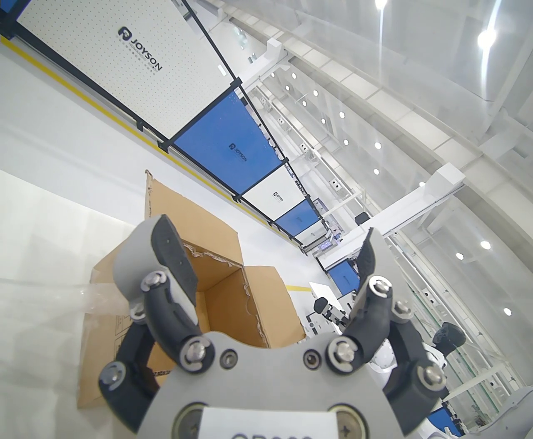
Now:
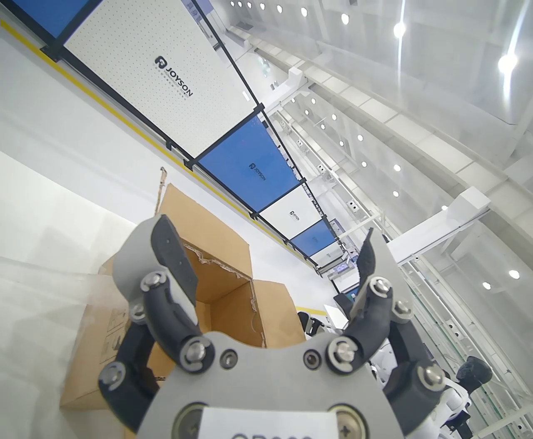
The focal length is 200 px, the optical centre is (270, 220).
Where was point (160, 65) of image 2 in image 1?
[125, 37]
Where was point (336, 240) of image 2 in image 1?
[320, 219]
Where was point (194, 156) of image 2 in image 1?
[168, 137]
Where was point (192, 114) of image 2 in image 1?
[163, 91]
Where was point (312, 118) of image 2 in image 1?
[293, 94]
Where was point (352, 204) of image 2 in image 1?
[335, 183]
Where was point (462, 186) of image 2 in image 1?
[438, 162]
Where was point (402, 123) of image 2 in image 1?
[383, 99]
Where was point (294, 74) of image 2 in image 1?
[272, 46]
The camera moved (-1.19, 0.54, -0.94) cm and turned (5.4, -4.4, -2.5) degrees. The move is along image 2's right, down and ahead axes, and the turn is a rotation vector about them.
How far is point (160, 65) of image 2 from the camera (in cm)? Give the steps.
Match in image 1: (125, 37)
Lens distortion: too large to triangulate
Depth ≈ 172.6 cm
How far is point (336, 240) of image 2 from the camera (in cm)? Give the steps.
Match in image 1: (320, 219)
Lens distortion: small
With the camera's turn undone = (320, 219) rotated by (-5.4, 4.4, 2.5) degrees = (337, 241)
Disparity in x = 337 − 336 = 1 px, too small to triangulate
Depth ≈ 562.1 cm
